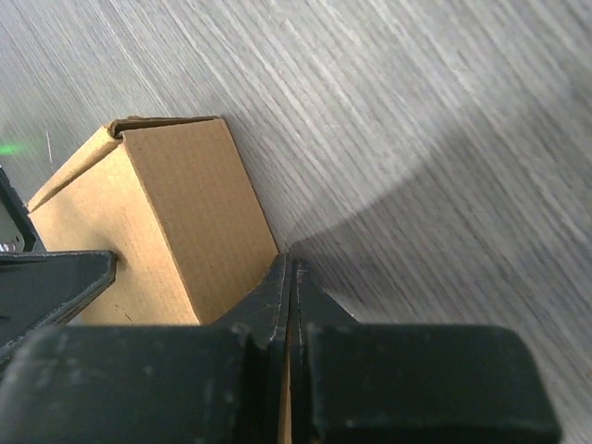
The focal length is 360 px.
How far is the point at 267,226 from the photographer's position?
154mm

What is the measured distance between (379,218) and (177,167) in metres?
0.072

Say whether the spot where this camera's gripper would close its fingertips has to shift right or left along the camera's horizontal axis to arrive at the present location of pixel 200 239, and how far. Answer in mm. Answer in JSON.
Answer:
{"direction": "left", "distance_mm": 31}

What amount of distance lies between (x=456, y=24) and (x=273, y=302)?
3.43 inches

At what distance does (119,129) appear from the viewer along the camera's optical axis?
0.378 ft

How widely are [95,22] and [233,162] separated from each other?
0.369 ft

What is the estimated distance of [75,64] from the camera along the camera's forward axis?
202 millimetres

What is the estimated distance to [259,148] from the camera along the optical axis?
0.478ft

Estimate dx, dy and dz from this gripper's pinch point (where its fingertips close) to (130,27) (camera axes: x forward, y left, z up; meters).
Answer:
(0.017, 0.075, 0.108)

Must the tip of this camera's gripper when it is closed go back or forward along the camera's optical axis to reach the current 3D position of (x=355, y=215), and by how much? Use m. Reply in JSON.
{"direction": "back", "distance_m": 0.019}

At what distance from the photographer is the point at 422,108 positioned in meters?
0.106

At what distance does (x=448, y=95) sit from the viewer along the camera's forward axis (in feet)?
0.331

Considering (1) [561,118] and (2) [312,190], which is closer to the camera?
(1) [561,118]

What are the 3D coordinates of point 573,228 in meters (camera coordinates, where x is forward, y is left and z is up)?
(0.094, -0.072, -0.002)

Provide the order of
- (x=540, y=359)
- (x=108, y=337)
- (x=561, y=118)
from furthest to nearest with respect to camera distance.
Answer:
(x=540, y=359) → (x=561, y=118) → (x=108, y=337)

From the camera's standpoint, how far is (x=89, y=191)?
0.436 feet

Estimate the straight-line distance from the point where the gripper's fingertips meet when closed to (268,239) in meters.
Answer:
0.015

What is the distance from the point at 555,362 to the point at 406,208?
0.207 feet

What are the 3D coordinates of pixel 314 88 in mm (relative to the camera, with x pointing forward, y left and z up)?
(123, -6, 45)

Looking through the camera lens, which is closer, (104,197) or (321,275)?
(104,197)

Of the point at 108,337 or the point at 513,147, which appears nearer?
the point at 108,337

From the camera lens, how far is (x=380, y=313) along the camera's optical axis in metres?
0.138

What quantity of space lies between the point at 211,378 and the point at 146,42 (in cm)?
17.4

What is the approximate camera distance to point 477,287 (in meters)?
0.113

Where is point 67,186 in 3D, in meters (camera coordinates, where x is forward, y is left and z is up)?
(0.142, 0.091, 0.014)

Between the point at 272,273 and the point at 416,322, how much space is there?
5.6 cm

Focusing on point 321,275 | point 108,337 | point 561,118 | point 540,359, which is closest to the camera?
point 108,337
